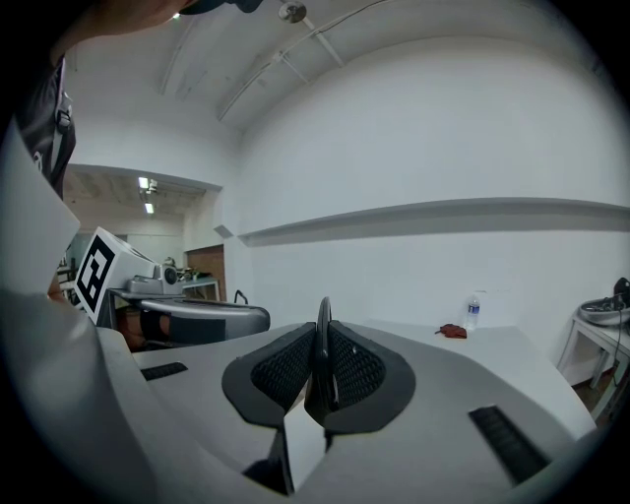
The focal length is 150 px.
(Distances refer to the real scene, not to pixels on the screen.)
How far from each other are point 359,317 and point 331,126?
1318 mm

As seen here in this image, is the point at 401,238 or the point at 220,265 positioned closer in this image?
the point at 401,238

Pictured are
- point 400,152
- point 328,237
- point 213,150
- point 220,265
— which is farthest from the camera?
point 220,265

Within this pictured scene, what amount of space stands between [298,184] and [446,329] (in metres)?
1.289

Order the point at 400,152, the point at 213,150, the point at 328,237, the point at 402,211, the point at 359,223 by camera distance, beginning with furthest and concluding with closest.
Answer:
the point at 213,150, the point at 328,237, the point at 359,223, the point at 402,211, the point at 400,152

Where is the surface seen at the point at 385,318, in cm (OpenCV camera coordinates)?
(42.9, 42.8, 83.8)

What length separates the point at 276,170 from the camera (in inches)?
45.19

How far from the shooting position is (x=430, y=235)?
689mm

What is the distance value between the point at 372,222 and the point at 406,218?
0.655 feet

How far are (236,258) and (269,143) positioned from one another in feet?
4.182

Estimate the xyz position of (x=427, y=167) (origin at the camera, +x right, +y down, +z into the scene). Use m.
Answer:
(0.532, -0.398, 0.563)

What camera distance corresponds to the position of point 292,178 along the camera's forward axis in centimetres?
104.0

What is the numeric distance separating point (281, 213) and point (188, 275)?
225.7cm

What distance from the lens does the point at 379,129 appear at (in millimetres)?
673

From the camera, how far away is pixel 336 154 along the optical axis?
2.737 feet

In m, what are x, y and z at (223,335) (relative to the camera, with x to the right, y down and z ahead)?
(-0.070, 0.064, 0.092)

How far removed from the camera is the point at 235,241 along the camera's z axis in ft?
5.184

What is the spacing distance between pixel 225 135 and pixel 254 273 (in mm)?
1750

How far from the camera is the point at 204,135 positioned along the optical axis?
1196 millimetres

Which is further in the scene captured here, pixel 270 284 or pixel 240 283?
pixel 240 283

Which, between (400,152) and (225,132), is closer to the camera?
(400,152)

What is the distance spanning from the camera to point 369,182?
734mm

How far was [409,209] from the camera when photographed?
718mm
